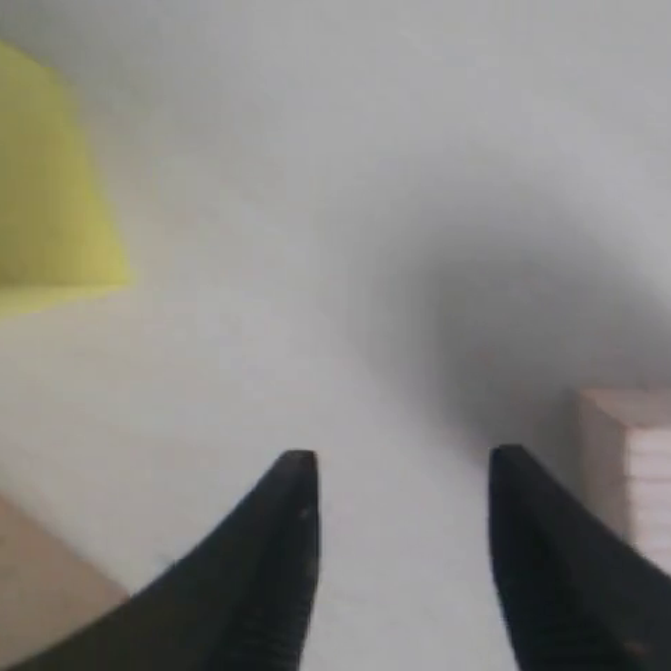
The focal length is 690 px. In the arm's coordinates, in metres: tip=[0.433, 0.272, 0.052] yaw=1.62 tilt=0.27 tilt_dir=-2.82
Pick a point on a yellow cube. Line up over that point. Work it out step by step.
Yellow cube: at (32, 236)
Going straight down, the gripper lands at: (416, 401)
Gap right in the image ≈ -0.084 m
Gap up in the image ≈ 0.044 m
Image right, in the arm's axes = (cos(yaw), sin(yaw)) = (cos(1.62), sin(1.62)) = (-0.049, 0.999)
Image up, in the arm's axes = (-sin(yaw), cos(yaw)) = (-0.999, -0.049)
Move = gap right · image right + gap up · image up = -0.084 · (-0.049, 0.999) + 0.044 · (-0.999, -0.049) = (-0.040, -0.086) m
New position = tip + move = (0.433, 0.272) + (-0.040, -0.086) = (0.393, 0.186) m
Distance to move = √((-0.040)² + (-0.086)²) = 0.095 m
Lined up before moving (within 0.02 m)? 0.095 ≥ 0.02, so no
